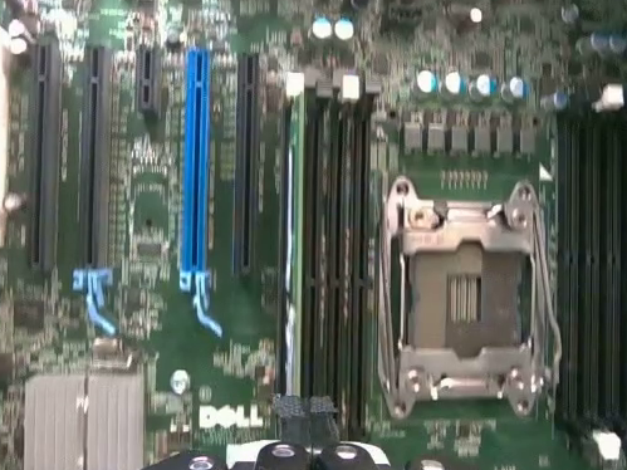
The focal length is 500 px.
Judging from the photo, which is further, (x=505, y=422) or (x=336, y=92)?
(x=505, y=422)

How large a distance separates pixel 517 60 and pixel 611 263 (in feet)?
0.327

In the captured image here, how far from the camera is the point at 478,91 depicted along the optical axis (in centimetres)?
21.5

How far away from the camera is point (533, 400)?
226mm

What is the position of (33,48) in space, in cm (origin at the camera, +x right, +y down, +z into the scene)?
(-11.1, -7.4, 18.6)

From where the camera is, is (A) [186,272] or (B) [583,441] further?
(B) [583,441]

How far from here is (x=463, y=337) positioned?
0.717ft

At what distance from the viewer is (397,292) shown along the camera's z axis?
0.214 metres

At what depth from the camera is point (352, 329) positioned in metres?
0.211

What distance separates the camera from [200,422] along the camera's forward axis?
203mm

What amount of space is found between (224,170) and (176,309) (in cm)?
6.1

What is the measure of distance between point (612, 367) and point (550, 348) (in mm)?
30

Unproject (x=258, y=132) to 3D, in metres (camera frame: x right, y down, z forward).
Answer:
(-0.023, -0.043, 0.204)

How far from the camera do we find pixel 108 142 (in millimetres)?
197

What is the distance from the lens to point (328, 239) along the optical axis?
0.687 feet

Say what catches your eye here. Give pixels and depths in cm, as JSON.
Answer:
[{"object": "ram", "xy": [290, 248], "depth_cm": 19.9}, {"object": "socket", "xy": [463, 292], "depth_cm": 22.0}]

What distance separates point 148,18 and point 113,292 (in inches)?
4.53
